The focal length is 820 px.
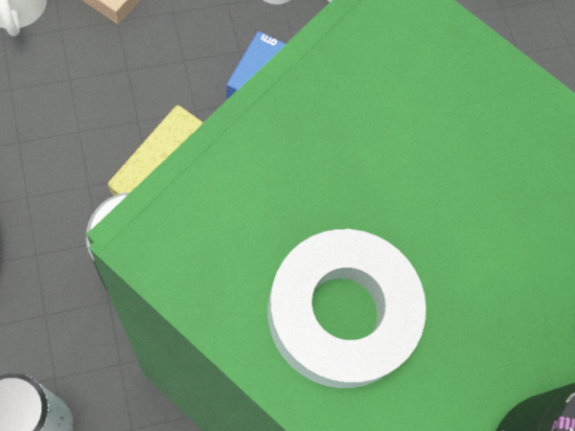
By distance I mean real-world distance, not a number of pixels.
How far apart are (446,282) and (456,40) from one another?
128 millimetres

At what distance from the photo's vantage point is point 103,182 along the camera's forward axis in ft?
2.575

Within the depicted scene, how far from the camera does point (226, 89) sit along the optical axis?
81.1 centimetres

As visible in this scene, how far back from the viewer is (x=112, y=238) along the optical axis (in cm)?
36.9

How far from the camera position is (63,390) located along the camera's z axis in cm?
71.8

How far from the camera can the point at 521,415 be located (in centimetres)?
33.1

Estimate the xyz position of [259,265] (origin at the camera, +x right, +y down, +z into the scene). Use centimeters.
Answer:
(-1.3, 2.3, 37.2)

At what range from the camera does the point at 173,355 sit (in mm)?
444

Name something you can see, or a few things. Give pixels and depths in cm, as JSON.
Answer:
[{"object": "mug", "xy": [20, 2], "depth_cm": 79.5}, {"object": "can", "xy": [20, 413], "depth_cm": 58.0}]

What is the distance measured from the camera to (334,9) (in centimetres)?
42.0

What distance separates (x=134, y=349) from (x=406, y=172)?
287mm

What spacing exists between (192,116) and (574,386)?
54.1cm

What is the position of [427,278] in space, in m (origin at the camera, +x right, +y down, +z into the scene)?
(0.064, 0.029, 0.378)

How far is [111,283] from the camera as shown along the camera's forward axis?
40.6 centimetres

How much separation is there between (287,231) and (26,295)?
438 mm
